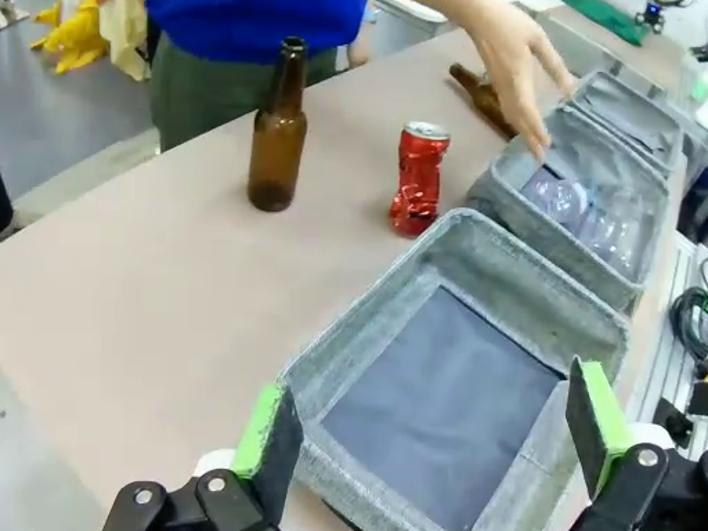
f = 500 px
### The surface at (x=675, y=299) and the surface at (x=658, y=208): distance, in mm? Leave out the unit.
299

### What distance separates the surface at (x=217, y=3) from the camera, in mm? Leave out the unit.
597

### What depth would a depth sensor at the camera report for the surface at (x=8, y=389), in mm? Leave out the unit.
1109

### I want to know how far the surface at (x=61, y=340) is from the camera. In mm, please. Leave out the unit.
390

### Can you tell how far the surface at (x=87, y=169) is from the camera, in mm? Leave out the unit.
1688

